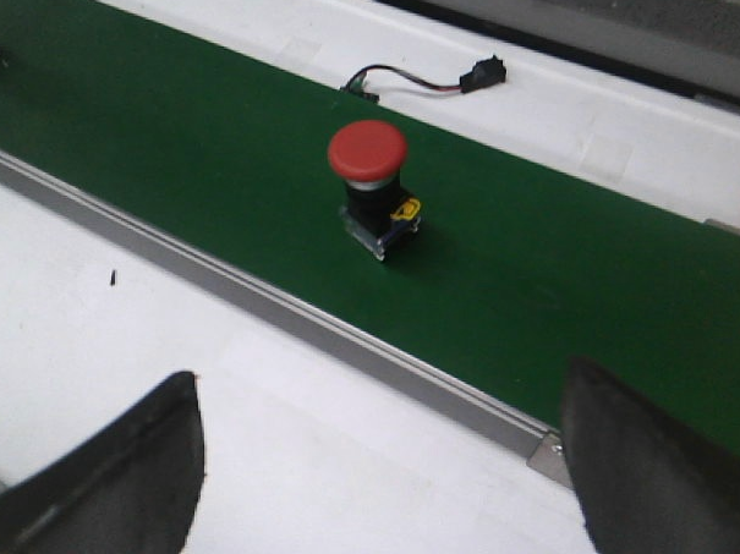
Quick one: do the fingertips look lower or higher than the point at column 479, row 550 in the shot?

The fingertips are higher in the shot.

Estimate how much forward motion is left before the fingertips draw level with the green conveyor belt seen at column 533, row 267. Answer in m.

Something like 0.209 metres.

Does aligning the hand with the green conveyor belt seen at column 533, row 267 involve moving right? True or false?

true

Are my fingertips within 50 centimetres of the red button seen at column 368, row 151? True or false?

true

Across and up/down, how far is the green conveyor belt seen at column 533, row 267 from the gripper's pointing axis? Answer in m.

It's 0.082 metres to the right and 0.056 metres down in the gripper's frame.

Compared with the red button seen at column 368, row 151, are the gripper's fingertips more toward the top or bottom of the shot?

The gripper's fingertips are nearer the bottom of the shot than the red button seen at column 368, row 151.

